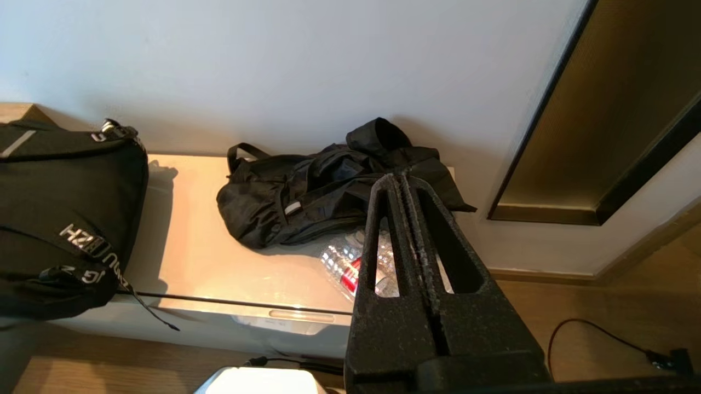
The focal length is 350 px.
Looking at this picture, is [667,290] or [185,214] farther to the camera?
[667,290]

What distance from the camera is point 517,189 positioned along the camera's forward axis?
35.60 inches

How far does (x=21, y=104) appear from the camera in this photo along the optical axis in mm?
806

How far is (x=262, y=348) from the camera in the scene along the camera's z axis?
1110 mm

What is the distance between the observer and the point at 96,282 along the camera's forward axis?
57.0cm

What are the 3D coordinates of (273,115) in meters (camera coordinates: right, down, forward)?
(-0.168, -0.181, 0.748)

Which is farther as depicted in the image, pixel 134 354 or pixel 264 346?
pixel 134 354

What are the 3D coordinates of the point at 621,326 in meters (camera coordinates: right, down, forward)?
(0.992, 0.464, 1.292)

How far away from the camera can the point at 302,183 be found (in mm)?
708

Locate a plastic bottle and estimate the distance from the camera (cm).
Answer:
[345, 265], 64.0 cm

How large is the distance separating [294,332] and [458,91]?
1.850ft

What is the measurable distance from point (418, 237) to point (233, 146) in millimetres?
830

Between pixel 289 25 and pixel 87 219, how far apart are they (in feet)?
1.55

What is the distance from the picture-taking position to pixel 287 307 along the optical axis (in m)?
0.67

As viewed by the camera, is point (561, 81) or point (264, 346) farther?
point (264, 346)

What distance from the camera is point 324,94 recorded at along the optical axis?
0.69 m

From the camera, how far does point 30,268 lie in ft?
1.73

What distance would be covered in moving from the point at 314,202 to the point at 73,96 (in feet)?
1.96
